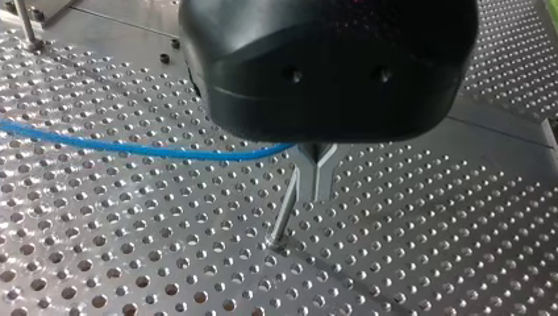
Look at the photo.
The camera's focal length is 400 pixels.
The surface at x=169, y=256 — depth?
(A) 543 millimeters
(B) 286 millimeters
B
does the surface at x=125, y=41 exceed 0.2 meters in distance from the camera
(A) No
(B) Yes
B
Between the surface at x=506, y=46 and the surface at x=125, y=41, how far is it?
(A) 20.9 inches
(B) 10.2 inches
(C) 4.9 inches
A
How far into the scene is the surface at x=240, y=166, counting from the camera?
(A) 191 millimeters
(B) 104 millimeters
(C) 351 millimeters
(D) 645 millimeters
C
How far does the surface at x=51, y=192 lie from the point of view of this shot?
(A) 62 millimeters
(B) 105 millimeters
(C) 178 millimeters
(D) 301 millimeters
D
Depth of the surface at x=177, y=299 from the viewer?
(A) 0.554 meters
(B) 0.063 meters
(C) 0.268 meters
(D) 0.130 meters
C
